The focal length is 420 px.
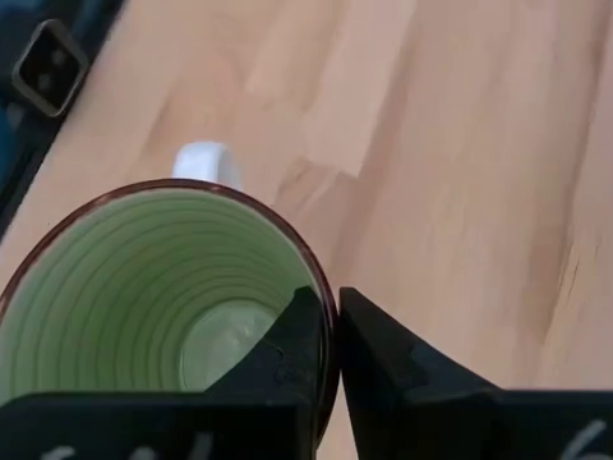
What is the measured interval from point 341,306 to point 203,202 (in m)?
0.044

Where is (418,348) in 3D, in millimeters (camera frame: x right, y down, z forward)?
(19, 20, 72)

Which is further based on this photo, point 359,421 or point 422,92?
point 422,92

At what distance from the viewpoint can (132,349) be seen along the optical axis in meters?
0.123

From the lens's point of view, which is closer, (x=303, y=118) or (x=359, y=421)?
(x=359, y=421)

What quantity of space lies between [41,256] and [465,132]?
0.266m

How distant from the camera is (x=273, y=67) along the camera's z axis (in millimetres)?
284

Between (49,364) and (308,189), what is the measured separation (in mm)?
188

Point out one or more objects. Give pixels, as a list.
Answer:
- pale green mug (162, 306)

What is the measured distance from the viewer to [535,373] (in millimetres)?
254

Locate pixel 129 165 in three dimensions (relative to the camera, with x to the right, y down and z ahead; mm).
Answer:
(-114, -41, 261)

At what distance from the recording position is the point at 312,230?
10.30 inches

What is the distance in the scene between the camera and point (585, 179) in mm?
285

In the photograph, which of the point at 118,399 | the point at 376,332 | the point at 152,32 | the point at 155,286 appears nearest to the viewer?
the point at 118,399

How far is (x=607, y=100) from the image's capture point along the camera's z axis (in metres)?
0.300

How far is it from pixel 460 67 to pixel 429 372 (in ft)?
0.936

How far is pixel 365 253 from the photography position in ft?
0.856

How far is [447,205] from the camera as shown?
0.273 m
